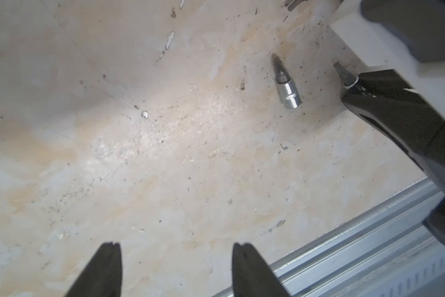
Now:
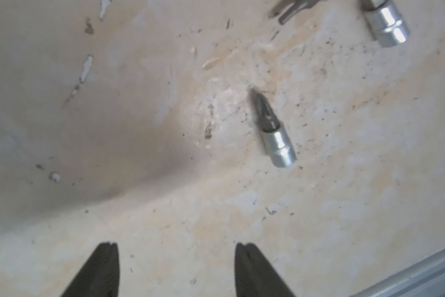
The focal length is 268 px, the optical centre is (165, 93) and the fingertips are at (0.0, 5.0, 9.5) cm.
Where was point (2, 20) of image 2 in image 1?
[124, 9]
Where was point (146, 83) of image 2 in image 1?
[205, 50]
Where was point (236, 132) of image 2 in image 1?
[261, 85]
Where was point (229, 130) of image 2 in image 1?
[256, 84]
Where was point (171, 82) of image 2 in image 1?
[220, 50]
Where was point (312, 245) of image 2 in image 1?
[313, 177]
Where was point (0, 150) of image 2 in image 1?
[114, 94]
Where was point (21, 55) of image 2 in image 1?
[132, 30]
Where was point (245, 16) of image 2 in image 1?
[266, 6]
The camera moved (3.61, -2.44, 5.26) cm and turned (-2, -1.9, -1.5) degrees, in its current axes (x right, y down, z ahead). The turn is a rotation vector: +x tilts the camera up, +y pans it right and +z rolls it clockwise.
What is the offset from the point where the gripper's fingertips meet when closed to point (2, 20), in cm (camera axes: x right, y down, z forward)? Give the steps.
Match in image 1: (124, 9)
Lens distortion: small
Corrected for the turn = (124, 9) rotated by (2, 1.9, 1.5) degrees = (135, -2)
Shift in x = 135 - 2 = 133 px
Pixels from centre = 135 - 165 = -30 px
Depth = (focal length * move right - pixels from centre * move ahead) / shift = (268 * 3.61 - (-30) * 5.26) / 133 = (967.48 - (-157.8)) / 133 = 1125.28 / 133 = 8.5 cm
Right of the camera: about -5.1 cm
Down from the camera: about -2.1 cm
Offset = (right, down, depth) - fingertips = (-5.1, -2.1, 8.5) - (0.0, 5.0, 9.5) = (-5.1, -7.1, -1.0) cm
Would the fingertips close on that exact spot? no
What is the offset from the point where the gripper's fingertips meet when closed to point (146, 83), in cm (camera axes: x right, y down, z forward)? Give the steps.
Match in image 1: (205, 50)
Lens distortion: small
Corrected for the turn = (205, 50) rotated by (2, 1.9, 1.5) degrees = (216, 41)
Shift in x = 216 - 146 = 70 px
Pixels from centre = 216 - 165 = 51 px
Depth = (focal length * move right - pixels from centre * move ahead) / shift = (268 * 3.61 - 51 * 5.26) / 70 = (967.48 - 268.26) / 70 = 699.22 / 70 = 10.0 cm
Right of the camera = (x - centre x) * depth / focal length = (146 - 165) * 10.0 / 268 = -0.7 cm
Down from the camera = (y - centre y) * depth / focal length = (83 - 93) * 10.0 / 268 = -0.4 cm
Offset = (right, down, depth) - fingertips = (-0.7, -0.4, 10.0) - (0.0, 5.0, 9.5) = (-0.7, -5.4, 0.5) cm
Would the fingertips close on that exact spot? no
